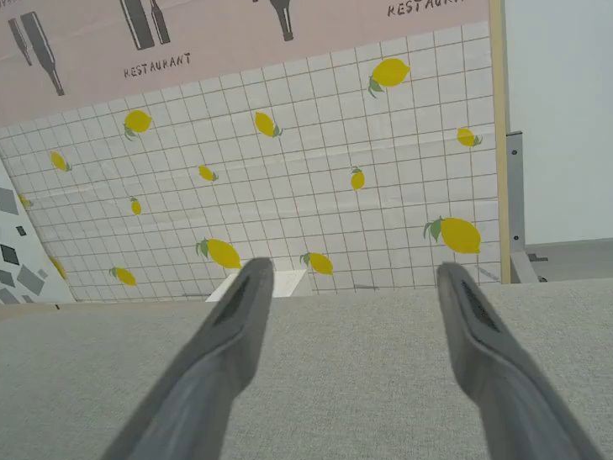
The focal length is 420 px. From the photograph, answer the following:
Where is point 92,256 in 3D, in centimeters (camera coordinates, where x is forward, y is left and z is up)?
(122.9, 60.4, -7.5)

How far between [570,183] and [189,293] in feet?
3.31

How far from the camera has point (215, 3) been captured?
33.08 inches

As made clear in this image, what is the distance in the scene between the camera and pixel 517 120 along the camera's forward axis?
2.970ft

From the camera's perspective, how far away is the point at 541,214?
38.09 inches

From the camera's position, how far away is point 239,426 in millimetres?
301

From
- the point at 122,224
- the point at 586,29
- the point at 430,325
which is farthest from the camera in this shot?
the point at 122,224

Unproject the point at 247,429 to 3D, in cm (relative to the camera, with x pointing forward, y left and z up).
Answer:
(29.6, 4.1, -14.1)

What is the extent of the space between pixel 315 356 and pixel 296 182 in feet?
2.05

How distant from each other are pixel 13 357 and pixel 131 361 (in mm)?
180

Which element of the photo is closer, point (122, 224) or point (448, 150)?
point (448, 150)

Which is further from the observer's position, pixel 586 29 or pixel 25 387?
pixel 586 29

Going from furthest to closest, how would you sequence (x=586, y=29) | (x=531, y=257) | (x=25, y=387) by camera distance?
1. (x=531, y=257)
2. (x=586, y=29)
3. (x=25, y=387)

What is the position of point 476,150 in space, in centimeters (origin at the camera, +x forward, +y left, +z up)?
(78.9, -33.1, 15.5)

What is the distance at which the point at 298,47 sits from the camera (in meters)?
0.82

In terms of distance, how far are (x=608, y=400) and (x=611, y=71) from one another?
0.84 m

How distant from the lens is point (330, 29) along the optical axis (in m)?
0.79

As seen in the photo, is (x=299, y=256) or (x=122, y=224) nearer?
(x=299, y=256)

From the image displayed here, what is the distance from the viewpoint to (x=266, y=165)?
0.95 metres

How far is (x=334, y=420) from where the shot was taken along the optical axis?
28.4 cm

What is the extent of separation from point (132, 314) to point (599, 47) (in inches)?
38.77

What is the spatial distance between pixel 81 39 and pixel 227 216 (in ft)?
1.65

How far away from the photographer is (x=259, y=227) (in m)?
1.02
